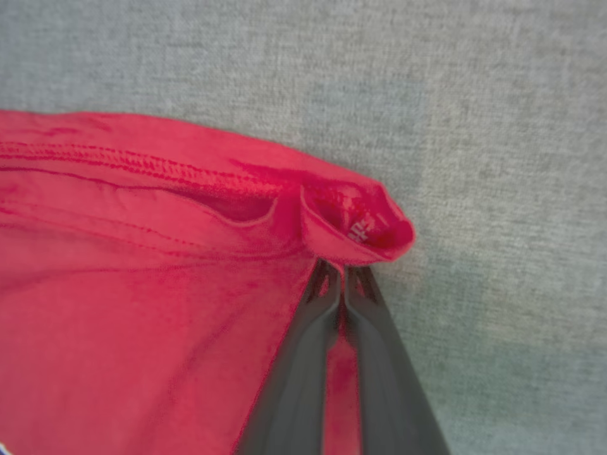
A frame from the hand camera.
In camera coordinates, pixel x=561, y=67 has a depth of 6.5 centimetres.
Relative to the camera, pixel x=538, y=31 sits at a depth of 6.5 centimetres.
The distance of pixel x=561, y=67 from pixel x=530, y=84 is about 0.7 centimetres.
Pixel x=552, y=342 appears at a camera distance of 7.7 centimetres.
